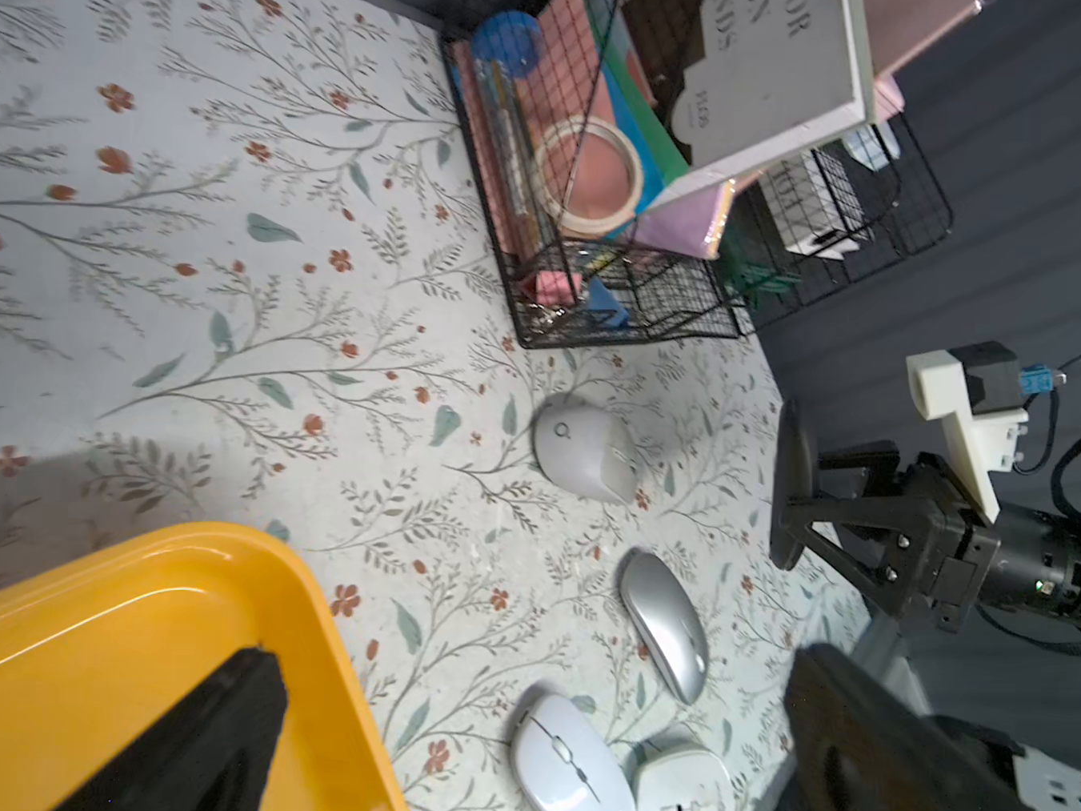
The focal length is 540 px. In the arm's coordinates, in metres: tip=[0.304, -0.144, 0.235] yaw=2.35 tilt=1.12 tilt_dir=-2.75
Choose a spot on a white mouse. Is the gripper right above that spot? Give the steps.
White mouse: at (585, 449)
Going straight down, the gripper lands at: (231, 687)
Error right in the picture ≈ 0.206 m
Error up in the picture ≈ 0.148 m
Picture right, in the arm's axes = (cos(yaw), sin(yaw)) = (cos(2.35), sin(2.35)) = (-0.703, 0.711)
Picture up, in the arm's axes = (-sin(yaw), cos(yaw)) = (-0.711, -0.703)
Move = error right * picture right + error up * picture up = 0.206 * (-0.703, 0.711) + 0.148 * (-0.711, -0.703) = (-0.250, 0.042) m
New position = tip + move = (0.304, -0.144) + (-0.250, 0.042) = (0.054, -0.102) m
Distance to move = sqrt((-0.250)^2 + 0.042^2) = 0.254 m
Lined up (within 0.02 m)? 0.254 >= 0.02, so no
